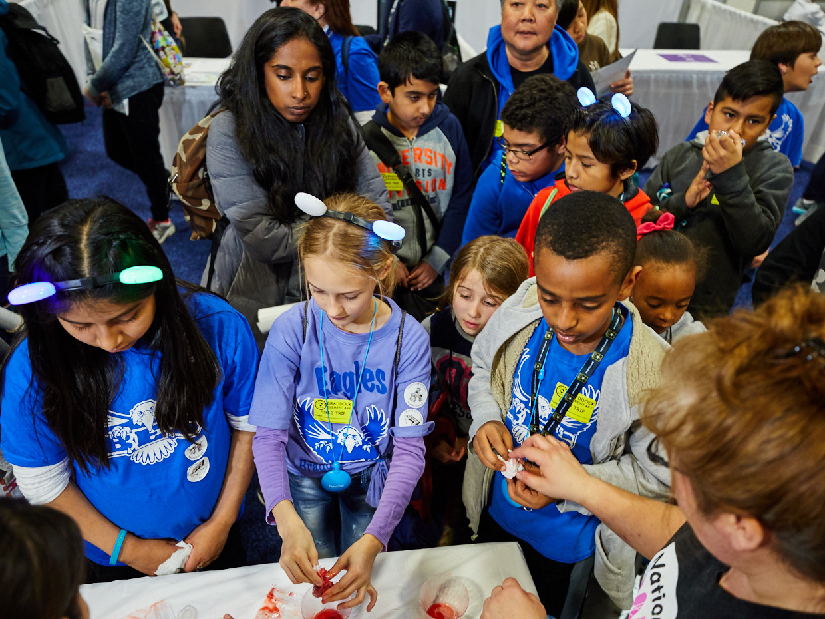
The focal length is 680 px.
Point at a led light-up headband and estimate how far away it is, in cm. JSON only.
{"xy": [84, 283], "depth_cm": 94.7}
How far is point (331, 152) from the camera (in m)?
1.560
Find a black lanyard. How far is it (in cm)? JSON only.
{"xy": [577, 379], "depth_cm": 110.5}
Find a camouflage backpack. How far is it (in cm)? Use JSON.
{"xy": [196, 181], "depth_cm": 166.5}
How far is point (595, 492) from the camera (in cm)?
100.9
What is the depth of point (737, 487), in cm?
63.7
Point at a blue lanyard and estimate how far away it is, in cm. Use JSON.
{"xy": [356, 378], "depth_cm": 121.8}
